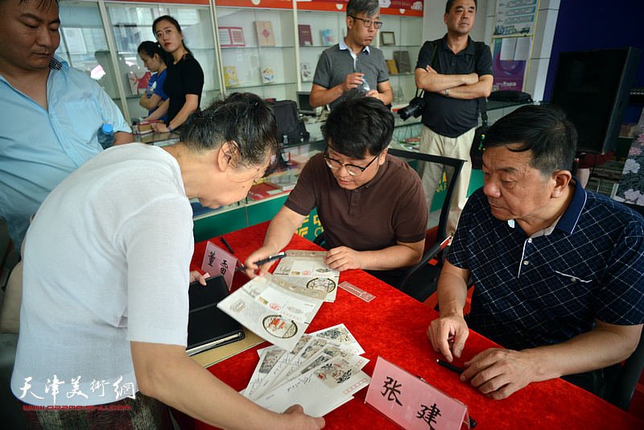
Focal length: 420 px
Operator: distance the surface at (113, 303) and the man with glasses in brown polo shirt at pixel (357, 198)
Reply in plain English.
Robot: The 3D distance between the surface at (113, 303) and the man with glasses in brown polo shirt at pixel (357, 198) comes to 79.3 centimeters.
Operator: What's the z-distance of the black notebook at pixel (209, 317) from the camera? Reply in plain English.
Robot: From the lens, the black notebook at pixel (209, 317) is about 99.5 centimeters away.
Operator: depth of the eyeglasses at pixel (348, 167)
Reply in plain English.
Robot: Measured from the camera, the eyeglasses at pixel (348, 167) is 121.6 centimeters away.
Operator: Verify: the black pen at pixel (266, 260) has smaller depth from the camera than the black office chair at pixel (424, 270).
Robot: Yes
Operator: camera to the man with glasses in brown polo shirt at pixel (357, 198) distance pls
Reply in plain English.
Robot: The z-distance from the camera to the man with glasses in brown polo shirt at pixel (357, 198) is 133.2 centimeters.
